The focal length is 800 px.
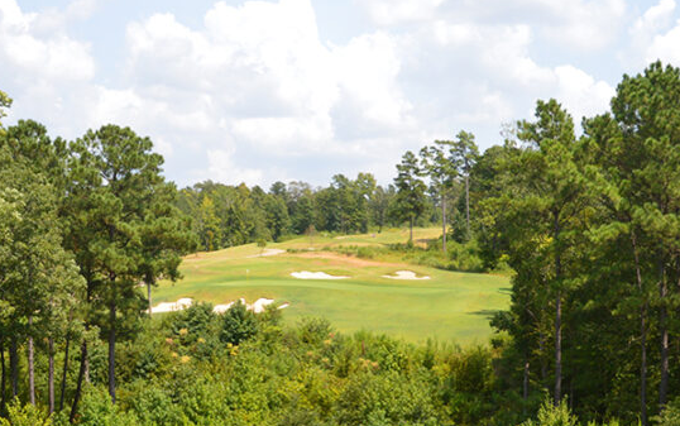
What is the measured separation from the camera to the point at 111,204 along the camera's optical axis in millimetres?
35633

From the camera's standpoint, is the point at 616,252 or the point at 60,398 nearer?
the point at 616,252

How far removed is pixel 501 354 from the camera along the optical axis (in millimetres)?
40967

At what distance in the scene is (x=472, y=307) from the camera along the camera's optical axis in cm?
5601

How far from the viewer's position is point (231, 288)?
6114 centimetres

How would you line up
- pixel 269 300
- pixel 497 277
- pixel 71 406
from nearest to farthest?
pixel 71 406 < pixel 269 300 < pixel 497 277

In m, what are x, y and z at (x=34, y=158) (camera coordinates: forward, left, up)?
(37.26, 14.19, 2.48)

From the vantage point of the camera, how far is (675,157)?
30.8 metres

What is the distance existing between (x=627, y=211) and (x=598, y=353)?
25.8ft

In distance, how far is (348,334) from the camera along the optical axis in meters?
46.6

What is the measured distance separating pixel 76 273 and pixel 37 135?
370 inches

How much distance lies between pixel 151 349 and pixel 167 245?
9.11 metres

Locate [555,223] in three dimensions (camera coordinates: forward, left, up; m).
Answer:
(34.58, -9.21, -0.48)

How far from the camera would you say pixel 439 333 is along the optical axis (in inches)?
1862

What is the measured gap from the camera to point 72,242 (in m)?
37.0

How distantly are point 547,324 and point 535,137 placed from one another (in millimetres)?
8922

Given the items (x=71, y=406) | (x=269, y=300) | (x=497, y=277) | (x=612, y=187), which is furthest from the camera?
(x=497, y=277)

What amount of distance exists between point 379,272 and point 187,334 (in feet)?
105

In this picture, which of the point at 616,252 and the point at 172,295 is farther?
the point at 172,295

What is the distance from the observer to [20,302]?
99.7 feet

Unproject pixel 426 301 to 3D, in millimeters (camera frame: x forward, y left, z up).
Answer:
(58093, -6285, -6493)

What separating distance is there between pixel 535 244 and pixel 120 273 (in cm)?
1854

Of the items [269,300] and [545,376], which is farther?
[269,300]
